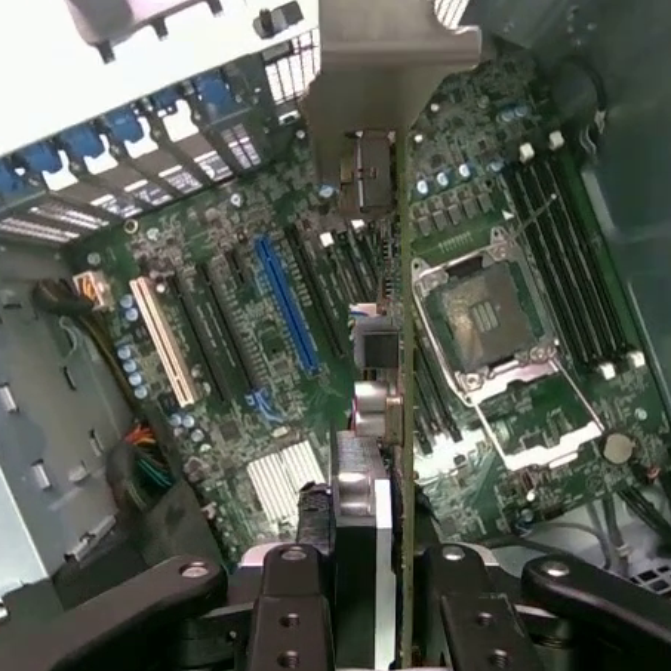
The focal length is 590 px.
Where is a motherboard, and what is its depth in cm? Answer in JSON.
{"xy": [228, 292], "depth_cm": 37.6}
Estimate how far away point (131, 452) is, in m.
0.329
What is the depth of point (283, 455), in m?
0.379
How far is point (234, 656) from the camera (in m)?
0.095
